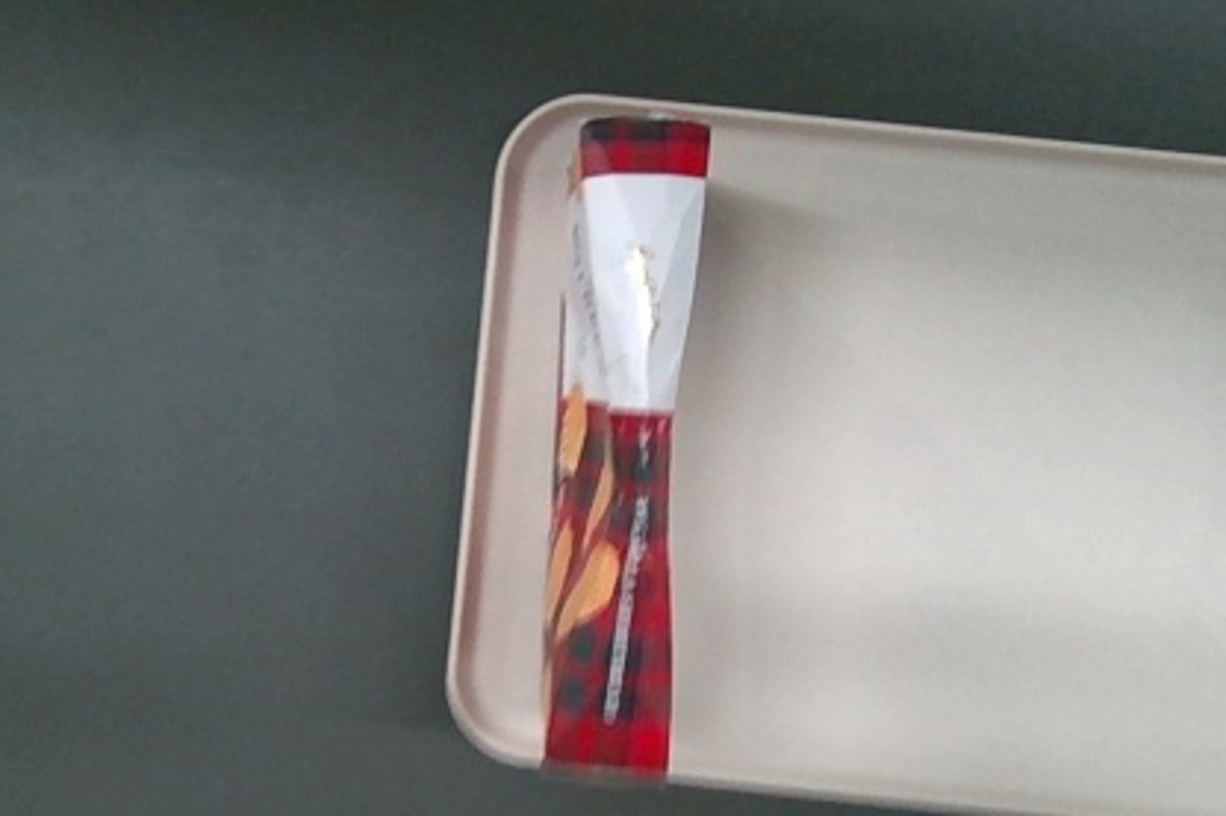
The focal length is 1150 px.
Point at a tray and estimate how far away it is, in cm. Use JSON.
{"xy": [1044, 490], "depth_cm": 45.3}
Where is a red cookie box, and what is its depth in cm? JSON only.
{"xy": [614, 440], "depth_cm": 36.1}
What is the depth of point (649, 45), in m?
0.45
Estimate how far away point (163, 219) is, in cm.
46.1
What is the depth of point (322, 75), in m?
0.45
